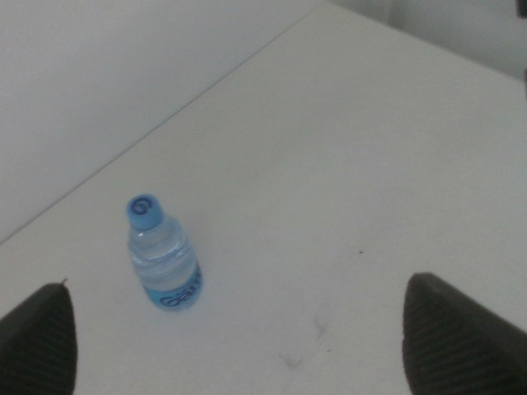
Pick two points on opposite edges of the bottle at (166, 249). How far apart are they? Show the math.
Actual size: about 5.8 cm
Edge pixels: (134, 265), (187, 239)
Size in the image = sqrt((187 - 134)^2 + (265 - 239)^2) = 59 px
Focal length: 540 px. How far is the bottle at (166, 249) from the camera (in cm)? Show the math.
Depth = focal length * actual size / size in the image = 540 * 5.8 / 59 = 53.1 cm
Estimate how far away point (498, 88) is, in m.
0.742
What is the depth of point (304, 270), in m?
0.616
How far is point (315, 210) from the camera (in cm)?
66.4
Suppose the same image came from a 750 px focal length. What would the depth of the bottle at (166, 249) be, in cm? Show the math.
Depth = focal length * actual size / size in the image = 750 * 5.8 / 59 = 73.7 cm
